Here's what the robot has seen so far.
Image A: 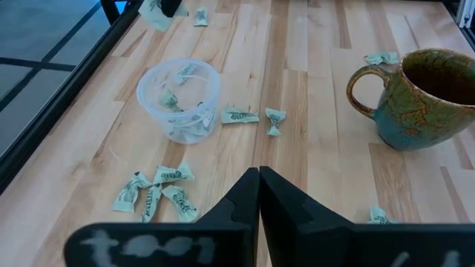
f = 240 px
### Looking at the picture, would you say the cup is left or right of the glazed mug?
left

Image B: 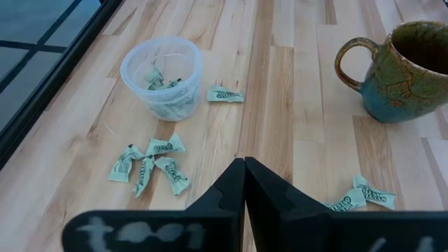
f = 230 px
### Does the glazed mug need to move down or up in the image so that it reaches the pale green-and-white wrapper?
down

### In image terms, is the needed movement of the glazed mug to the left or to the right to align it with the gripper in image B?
left

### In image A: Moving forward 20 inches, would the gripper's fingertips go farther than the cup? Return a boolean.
true

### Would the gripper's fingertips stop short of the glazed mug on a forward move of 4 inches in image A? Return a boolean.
true

